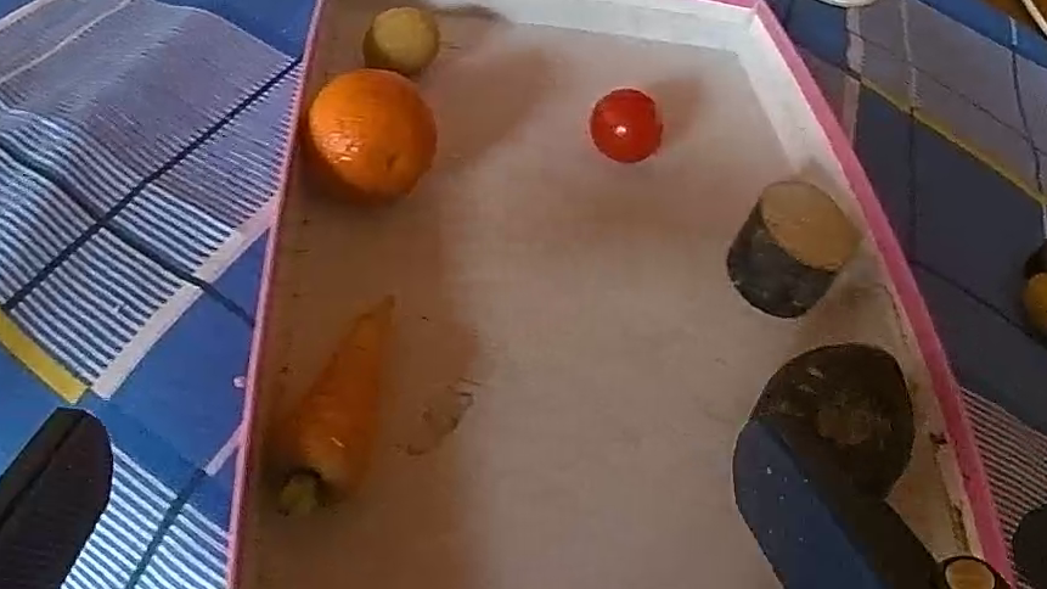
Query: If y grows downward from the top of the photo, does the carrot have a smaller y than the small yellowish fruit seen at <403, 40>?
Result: no
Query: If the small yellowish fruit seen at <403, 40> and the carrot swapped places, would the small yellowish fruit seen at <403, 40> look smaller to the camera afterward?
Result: no
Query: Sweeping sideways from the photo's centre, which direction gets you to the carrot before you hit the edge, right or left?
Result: left
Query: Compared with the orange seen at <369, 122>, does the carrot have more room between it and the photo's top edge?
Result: yes
